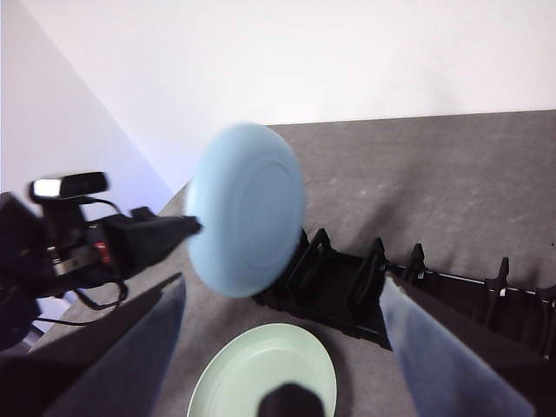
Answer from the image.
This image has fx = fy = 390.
> how should the end effector move to reach the green plate @ x=261, y=373, relative to itself
3.1 centimeters to the left, 32.6 centimeters down, 29.4 centimeters forward
> In your own frame, how far and which ways do you need to move to touch the rack @ x=347, y=295?
8.1 centimeters to the right, 21.2 centimeters down, 30.6 centimeters forward
> Along the approach direction, how far is the blue plate @ x=248, y=209 past the fingertips?
26.3 centimeters
> My fingers vs the blue plate @ x=248, y=209: how far apart, left to right?
3.8 centimeters to the left
